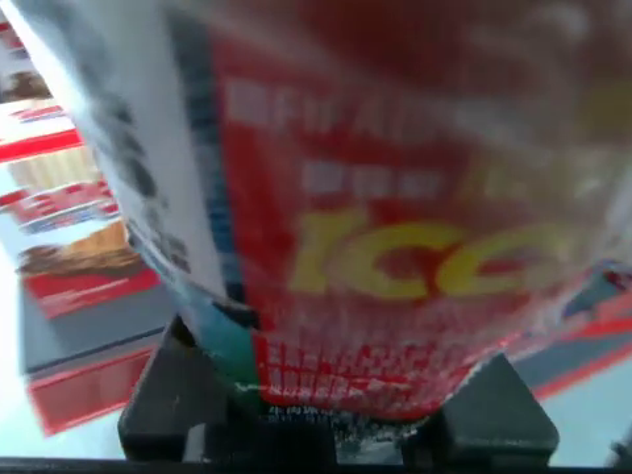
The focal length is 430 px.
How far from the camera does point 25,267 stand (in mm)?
234

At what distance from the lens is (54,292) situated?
0.259 metres

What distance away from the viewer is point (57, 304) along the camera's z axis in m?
0.268

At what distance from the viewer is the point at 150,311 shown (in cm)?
29.2

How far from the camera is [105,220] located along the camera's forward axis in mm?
238

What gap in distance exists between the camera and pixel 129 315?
0.940 feet

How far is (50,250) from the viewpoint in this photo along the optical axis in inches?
9.21

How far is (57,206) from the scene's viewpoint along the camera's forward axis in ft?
0.714
